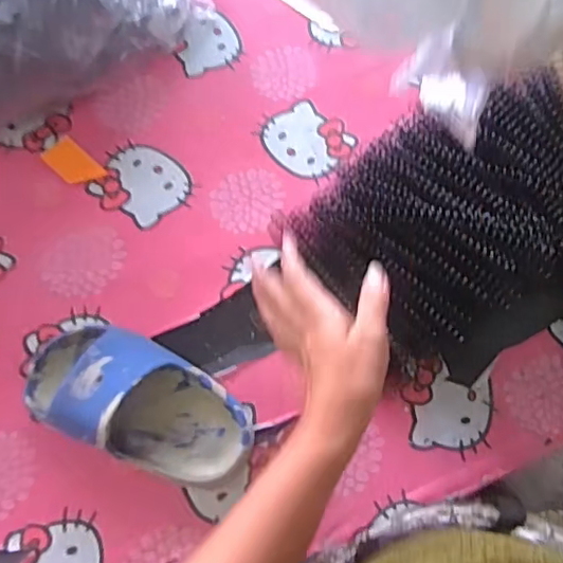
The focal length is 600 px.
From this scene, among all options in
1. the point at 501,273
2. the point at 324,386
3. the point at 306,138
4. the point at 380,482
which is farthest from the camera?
the point at 306,138

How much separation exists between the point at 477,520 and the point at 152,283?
0.323 metres

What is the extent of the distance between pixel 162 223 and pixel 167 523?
0.798 feet

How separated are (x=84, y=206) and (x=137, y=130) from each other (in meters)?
0.087

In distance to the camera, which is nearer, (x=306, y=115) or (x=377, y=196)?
(x=377, y=196)

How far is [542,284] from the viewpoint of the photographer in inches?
19.94

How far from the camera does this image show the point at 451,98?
28.1 centimetres

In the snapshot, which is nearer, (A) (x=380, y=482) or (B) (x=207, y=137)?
(A) (x=380, y=482)

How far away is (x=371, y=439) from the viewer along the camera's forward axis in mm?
490

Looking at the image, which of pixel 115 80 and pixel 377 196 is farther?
pixel 115 80

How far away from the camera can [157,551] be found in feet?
1.612

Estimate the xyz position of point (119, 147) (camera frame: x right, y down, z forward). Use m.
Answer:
(-0.145, -0.130, 0.588)

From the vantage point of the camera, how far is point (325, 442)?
0.378 metres

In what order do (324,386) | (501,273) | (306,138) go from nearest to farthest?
(324,386) → (501,273) → (306,138)

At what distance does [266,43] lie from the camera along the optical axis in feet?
1.987

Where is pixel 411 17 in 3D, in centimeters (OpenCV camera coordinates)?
(5.8, -11.7, 24.8)

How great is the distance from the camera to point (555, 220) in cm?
42.3

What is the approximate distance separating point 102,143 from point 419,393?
369 millimetres

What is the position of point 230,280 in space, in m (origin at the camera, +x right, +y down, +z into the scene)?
(-0.039, -0.004, 0.541)

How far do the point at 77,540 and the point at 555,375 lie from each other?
0.388m

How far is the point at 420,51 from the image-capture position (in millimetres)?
270

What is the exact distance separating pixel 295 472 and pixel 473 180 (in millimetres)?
250

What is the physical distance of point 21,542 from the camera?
0.504 meters
